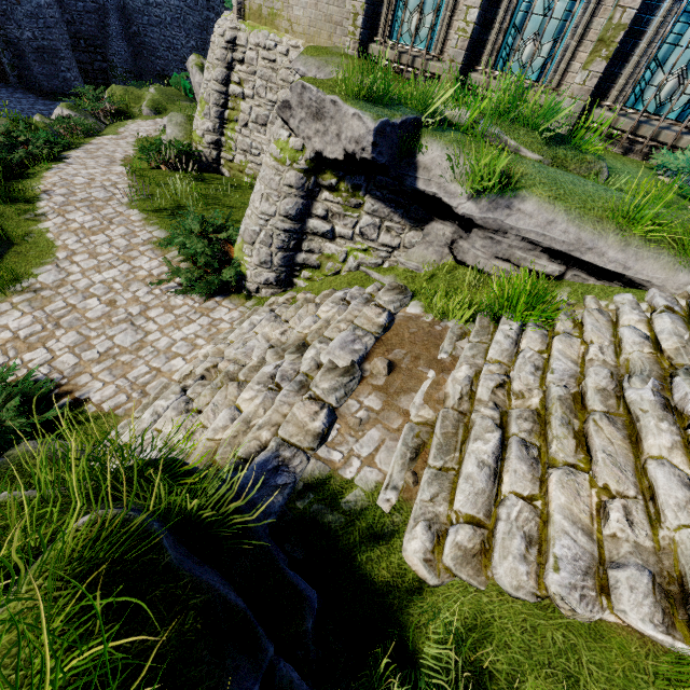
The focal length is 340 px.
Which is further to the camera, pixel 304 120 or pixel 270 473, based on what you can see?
pixel 304 120

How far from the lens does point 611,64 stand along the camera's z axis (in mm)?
7332

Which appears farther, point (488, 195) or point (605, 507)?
point (488, 195)

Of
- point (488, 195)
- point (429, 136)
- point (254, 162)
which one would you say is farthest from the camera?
point (254, 162)

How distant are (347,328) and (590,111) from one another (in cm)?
777

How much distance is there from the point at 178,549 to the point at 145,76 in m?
43.3

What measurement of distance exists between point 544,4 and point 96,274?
1161 cm

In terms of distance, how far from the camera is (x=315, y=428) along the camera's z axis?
3953 mm

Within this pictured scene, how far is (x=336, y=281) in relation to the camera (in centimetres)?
765

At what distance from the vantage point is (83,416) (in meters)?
5.36

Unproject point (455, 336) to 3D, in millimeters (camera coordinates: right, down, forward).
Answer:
(1730, -127, 5402)

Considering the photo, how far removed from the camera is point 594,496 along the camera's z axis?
9.66 ft

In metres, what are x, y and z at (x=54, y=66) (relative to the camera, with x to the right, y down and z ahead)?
(-22.16, -21.26, 26.31)

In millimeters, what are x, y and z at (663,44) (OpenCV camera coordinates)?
(6349, -5983, 6875)

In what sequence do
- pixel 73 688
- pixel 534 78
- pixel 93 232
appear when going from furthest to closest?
pixel 93 232
pixel 534 78
pixel 73 688

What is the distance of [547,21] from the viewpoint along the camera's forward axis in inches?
289

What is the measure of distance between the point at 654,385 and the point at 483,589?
2.72 meters

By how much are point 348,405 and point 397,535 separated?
5.20 ft

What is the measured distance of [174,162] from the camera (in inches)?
486

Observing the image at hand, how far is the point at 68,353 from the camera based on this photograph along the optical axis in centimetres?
642

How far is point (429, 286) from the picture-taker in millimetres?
6301

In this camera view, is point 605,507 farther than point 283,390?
No

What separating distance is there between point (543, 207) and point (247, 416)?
5.13m
